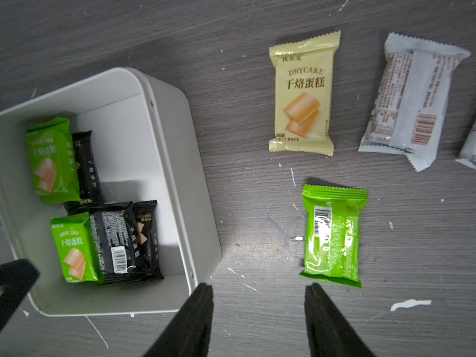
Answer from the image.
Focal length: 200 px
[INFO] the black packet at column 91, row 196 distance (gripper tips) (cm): 22.2
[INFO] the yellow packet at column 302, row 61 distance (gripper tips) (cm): 15.4
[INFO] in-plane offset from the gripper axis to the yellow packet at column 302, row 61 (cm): 2.8 right; 9.1 up
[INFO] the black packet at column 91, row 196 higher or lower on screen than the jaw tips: higher
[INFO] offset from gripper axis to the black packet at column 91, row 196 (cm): 18.5 left; 2.7 down
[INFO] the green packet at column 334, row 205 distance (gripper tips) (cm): 10.5
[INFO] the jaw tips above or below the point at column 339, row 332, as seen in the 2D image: above
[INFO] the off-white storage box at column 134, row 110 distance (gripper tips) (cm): 21.3
